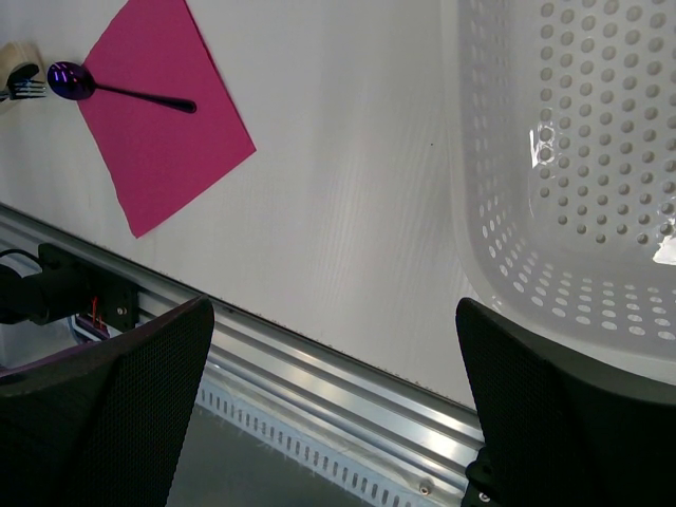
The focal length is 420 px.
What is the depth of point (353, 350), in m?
0.365
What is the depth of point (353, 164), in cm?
32.6
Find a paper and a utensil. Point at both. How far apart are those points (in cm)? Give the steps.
Paper: at (165, 155), depth ≈ 42.5 cm
Utensil: at (71, 81), depth ≈ 44.1 cm
Difference across the image ≈ 13.8 cm
Depth difference = 44.1 - 42.5 = 1.6 cm
Distance = √(difference across the image² + depth difference²) = √(13.8² + 1.6²) = 13.9 cm
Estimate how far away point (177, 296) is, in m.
0.463
